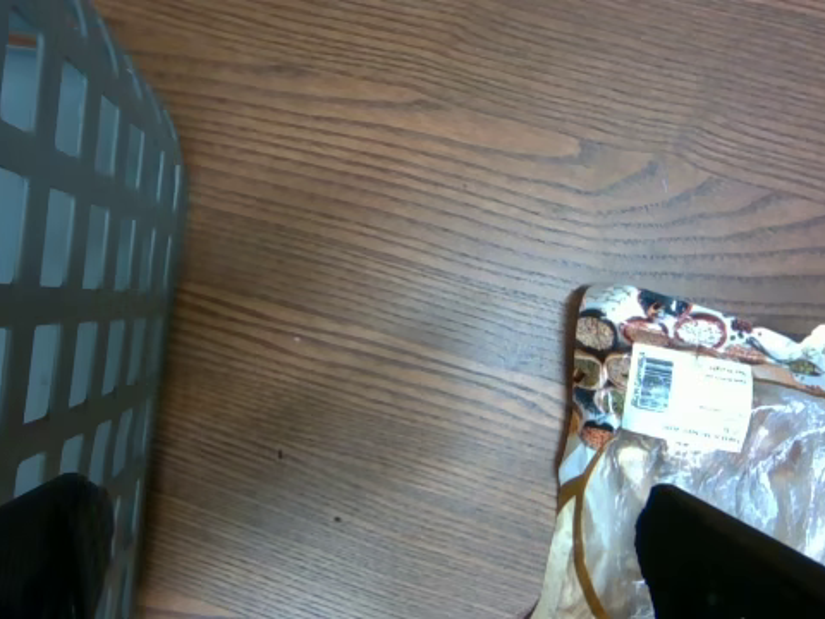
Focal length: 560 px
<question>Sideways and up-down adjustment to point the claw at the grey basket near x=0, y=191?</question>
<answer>Left 0.088 m / up 0.040 m</answer>
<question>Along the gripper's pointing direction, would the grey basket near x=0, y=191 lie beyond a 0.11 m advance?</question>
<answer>Nope</answer>
